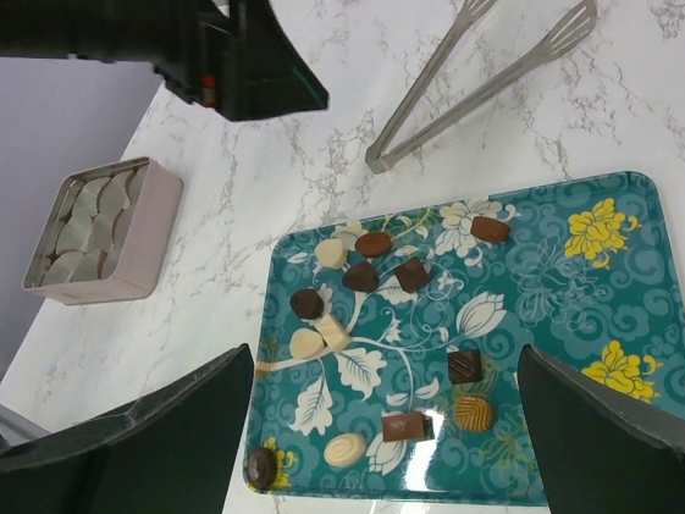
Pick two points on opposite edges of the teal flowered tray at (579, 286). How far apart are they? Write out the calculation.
True size ≈ 26.7 cm
Opposite edges: (432, 206), (490, 502)
Size in pixels = √((490 - 432)² + (502 - 206)²) = 302 px
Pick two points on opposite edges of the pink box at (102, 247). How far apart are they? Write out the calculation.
True size ≈ 20.6 cm
Opposite edges: (82, 303), (134, 158)
Size in pixels = √((134 - 82)² + (303 - 158)²) = 154 px
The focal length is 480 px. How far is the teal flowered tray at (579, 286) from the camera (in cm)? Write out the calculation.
Distance = focal length · true size / size in pixels = 480 · 26.7 / 302 = 42.4 cm
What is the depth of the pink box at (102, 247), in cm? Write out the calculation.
Distance = focal length · true size / size in pixels = 480 · 20.6 / 154 = 64.2 cm
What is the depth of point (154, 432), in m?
0.09
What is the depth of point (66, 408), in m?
0.59
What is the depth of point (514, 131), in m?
0.48
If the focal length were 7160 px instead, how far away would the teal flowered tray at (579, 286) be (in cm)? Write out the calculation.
Distance = focal length · true size / size in pixels = 7160 · 26.7 / 302 = 633.0 cm
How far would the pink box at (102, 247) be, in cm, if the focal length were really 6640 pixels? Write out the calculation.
Distance = focal length · true size / size in pixels = 6640 · 20.6 / 154 = 888.2 cm
